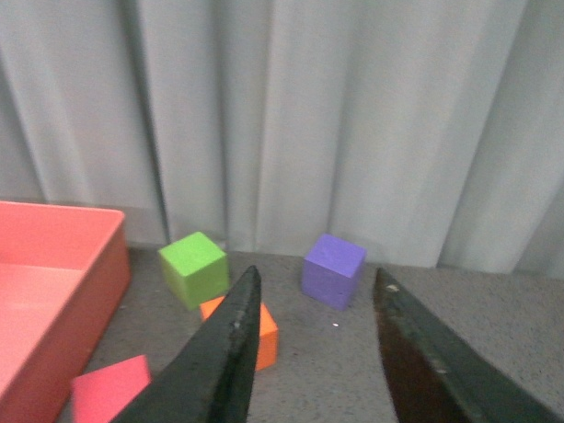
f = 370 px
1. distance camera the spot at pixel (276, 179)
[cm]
It's roughly 46.3 centimetres from the lens.
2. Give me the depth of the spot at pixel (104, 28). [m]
It's 0.387 metres away.
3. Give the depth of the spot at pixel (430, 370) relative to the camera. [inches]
Approximately 2.7 inches.
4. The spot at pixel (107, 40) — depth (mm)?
That's 394 millimetres.
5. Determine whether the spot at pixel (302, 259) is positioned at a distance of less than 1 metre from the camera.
yes
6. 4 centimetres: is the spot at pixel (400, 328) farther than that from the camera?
yes
